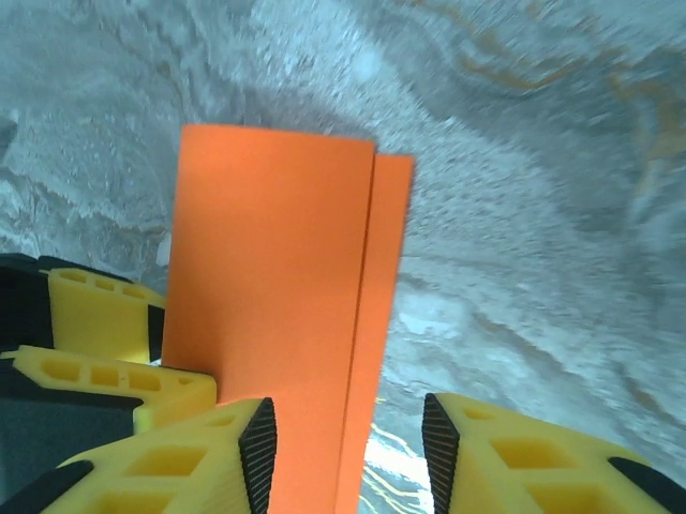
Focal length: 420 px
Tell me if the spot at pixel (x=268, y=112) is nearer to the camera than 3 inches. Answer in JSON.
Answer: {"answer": false}
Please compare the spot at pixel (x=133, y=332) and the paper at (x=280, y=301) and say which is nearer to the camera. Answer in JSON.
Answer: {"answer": "paper at (x=280, y=301)"}
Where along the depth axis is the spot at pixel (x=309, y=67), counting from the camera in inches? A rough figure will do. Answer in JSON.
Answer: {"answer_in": 6}
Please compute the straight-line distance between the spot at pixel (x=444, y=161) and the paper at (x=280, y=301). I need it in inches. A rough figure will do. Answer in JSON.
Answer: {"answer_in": 3}
